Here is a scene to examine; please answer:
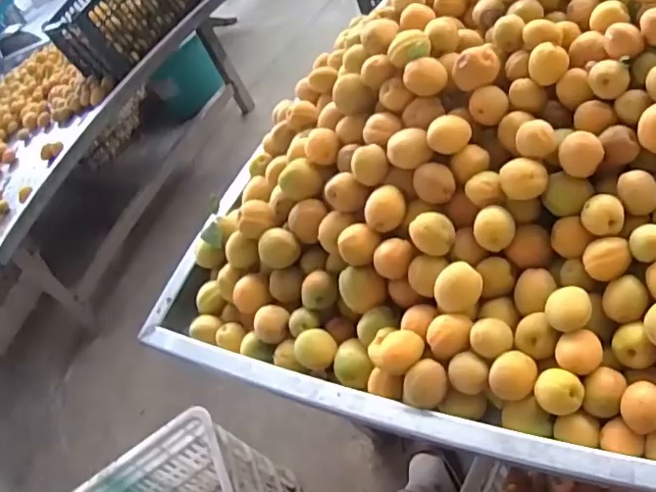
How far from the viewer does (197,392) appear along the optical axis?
4.058 ft

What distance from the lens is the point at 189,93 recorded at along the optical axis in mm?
1849

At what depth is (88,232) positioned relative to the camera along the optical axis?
1.746m

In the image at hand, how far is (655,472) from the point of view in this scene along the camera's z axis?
1.284ft
